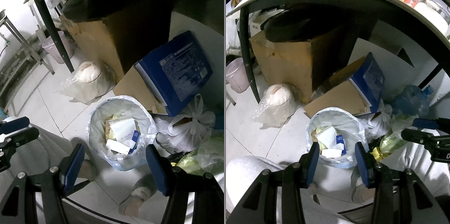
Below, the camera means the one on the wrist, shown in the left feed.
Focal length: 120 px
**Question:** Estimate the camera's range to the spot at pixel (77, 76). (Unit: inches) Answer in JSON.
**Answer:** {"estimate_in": 23.5}

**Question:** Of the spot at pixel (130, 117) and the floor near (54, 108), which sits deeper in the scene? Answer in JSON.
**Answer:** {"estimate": "floor near (54, 108)"}

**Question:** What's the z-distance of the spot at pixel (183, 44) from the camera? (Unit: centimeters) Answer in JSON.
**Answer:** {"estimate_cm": 27.4}

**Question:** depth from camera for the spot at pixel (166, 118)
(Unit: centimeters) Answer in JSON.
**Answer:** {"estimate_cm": 39.1}

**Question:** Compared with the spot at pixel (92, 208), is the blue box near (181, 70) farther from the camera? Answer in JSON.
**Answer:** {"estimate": false}

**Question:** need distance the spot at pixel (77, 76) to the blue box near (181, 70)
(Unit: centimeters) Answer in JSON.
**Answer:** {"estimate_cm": 49.7}

